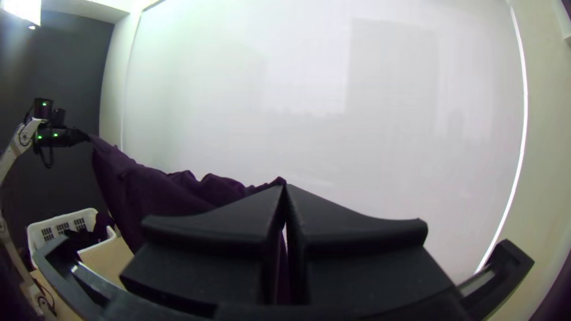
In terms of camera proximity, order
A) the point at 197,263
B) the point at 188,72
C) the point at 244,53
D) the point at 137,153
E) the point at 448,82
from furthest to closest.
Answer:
the point at 137,153 > the point at 188,72 > the point at 244,53 > the point at 448,82 > the point at 197,263

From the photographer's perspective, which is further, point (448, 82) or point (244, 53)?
point (244, 53)

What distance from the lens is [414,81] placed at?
0.47 m

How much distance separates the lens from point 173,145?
77.5 cm

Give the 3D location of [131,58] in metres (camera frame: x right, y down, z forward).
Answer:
(-0.939, -0.476, 0.914)

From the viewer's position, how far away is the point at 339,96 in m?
0.55

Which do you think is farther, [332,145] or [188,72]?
[188,72]

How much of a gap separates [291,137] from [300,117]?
0.214ft

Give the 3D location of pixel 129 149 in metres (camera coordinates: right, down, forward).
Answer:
(-0.912, 0.076, 0.934)

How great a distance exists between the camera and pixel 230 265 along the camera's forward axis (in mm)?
36

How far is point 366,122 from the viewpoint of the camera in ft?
1.73

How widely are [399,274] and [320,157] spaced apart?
21.71 inches

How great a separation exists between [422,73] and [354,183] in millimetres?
376

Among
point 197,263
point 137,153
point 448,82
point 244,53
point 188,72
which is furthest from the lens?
point 137,153

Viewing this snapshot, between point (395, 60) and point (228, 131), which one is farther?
point (228, 131)

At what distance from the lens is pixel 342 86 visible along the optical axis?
0.54 meters

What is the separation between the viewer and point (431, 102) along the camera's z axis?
1.505 ft

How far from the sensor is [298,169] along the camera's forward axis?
59.9 centimetres

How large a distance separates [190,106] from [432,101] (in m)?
0.83

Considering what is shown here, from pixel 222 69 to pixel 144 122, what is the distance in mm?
549

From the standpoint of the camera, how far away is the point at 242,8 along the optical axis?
0.64m

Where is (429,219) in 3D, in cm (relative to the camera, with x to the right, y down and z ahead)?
(43.3, 25.0, 46.8)

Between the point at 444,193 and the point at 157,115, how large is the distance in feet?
3.78
